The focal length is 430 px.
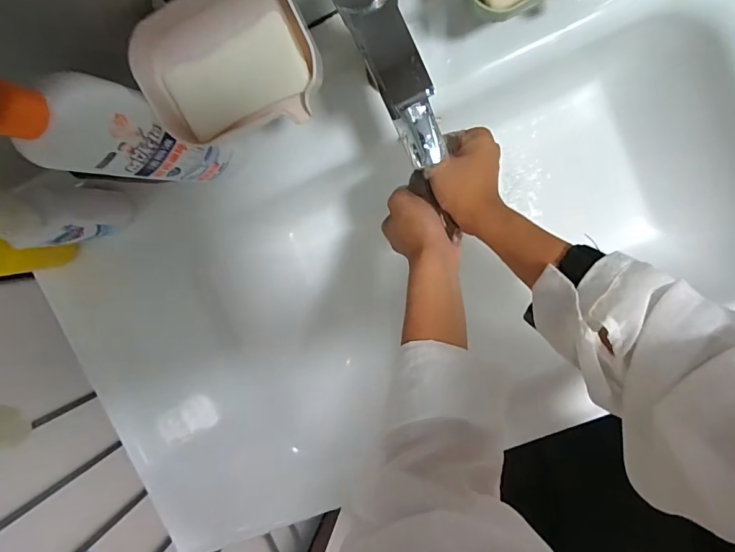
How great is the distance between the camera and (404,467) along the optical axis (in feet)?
0.957

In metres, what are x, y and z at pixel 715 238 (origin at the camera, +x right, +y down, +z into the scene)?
(0.407, -0.044, 0.476)

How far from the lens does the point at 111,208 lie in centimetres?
51.2

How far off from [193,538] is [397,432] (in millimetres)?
432

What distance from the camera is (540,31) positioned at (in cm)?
49.5

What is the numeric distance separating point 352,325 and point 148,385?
270 mm

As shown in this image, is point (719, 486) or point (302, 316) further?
point (302, 316)

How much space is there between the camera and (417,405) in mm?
315

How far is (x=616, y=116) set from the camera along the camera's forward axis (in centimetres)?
51.7

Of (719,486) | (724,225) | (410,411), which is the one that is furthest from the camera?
(724,225)

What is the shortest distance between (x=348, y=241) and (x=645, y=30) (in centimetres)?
43.1

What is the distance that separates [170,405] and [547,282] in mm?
491

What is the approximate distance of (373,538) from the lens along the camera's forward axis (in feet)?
0.895

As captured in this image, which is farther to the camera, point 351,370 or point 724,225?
point 351,370

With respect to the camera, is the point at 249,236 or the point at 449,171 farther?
the point at 249,236

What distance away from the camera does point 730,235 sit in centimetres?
46.2

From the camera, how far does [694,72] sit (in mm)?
433

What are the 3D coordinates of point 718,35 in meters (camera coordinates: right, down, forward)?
(0.346, -0.237, 0.400)

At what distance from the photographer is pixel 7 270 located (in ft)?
1.609

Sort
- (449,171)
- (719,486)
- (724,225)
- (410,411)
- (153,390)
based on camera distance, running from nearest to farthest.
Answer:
(719,486)
(410,411)
(449,171)
(724,225)
(153,390)

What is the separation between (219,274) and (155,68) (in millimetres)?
288

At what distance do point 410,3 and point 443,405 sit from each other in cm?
37.7

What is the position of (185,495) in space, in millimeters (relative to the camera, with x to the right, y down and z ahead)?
(-235, 286, 580)
